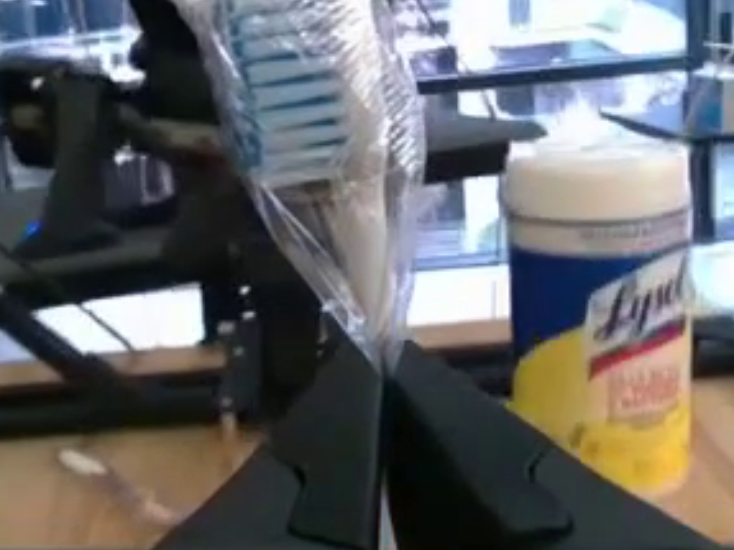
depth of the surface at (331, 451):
7.4 centimeters
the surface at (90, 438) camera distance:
66.3 centimeters
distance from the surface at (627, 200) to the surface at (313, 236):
39.6 centimeters
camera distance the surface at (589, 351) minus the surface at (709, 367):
-20.0 centimeters
